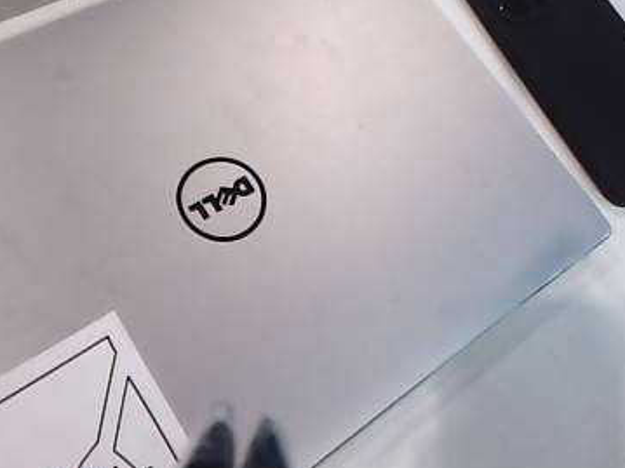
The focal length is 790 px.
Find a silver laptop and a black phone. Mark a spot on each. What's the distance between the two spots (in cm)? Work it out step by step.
Silver laptop: pixel (255, 157), depth ≈ 36.6 cm
Black phone: pixel (610, 101), depth ≈ 43.7 cm
Difference in the image plane ≈ 19.3 cm
Depth difference = 43.7 - 36.6 = 7.1 cm
Distance = sqrt(difference in the image plane^2 + depth difference^2) = sqrt(19.3^2 + 7.1^2) = 20.6 cm
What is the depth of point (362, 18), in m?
0.416
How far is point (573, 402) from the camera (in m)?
0.371
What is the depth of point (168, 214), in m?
0.345
